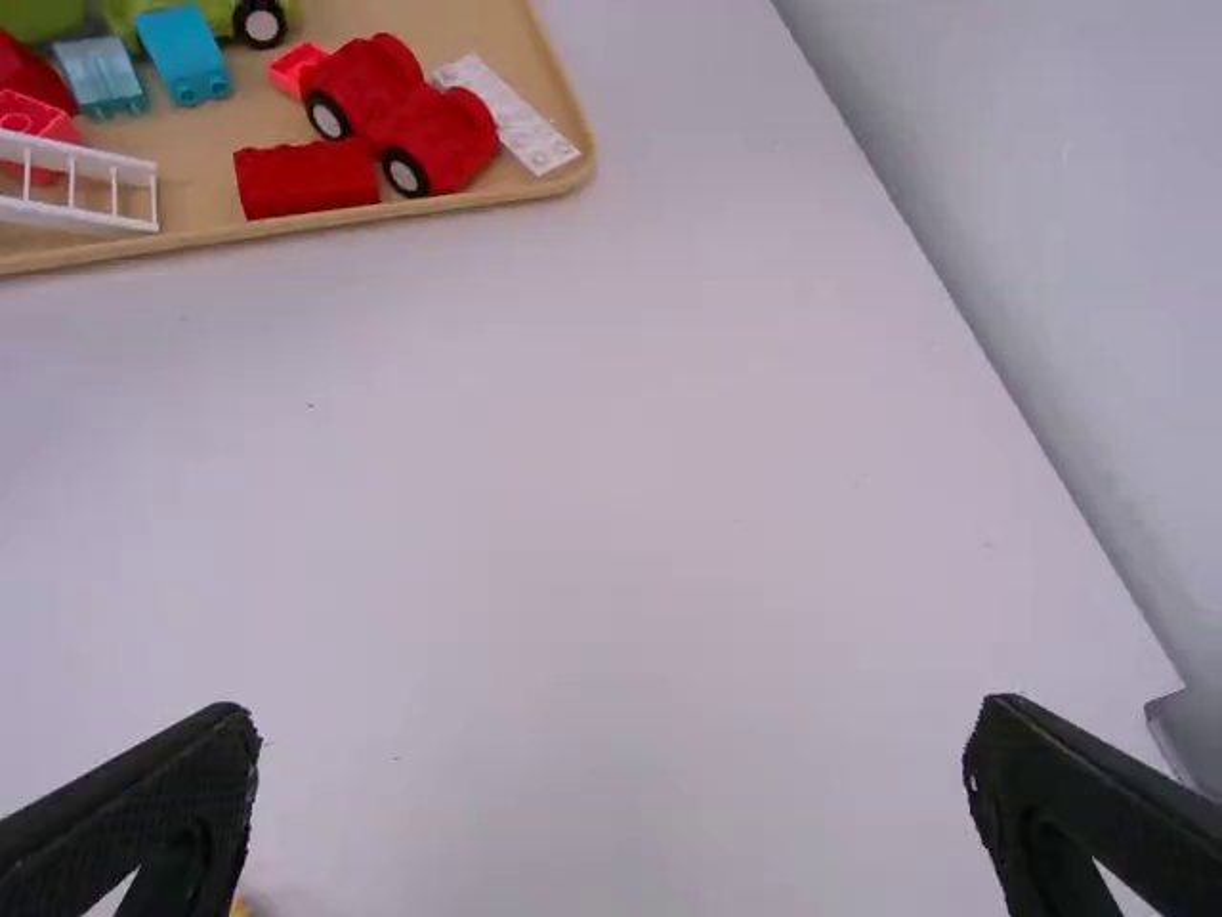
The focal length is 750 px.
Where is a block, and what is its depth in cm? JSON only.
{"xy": [176, 37], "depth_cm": 37.8}
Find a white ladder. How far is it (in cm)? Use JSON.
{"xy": [35, 148], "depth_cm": 32.8}
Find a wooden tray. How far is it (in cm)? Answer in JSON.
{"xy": [193, 142], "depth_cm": 38.3}
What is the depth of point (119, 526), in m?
0.30
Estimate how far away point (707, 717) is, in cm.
29.9
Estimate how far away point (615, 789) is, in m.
0.28
